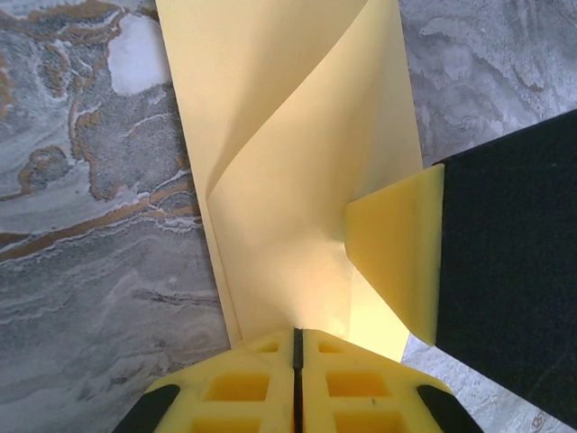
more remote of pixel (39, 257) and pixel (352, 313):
pixel (352, 313)
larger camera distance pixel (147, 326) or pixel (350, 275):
pixel (350, 275)
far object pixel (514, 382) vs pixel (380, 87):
pixel (380, 87)
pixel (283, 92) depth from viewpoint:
10.3cm
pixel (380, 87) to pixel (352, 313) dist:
8.0cm
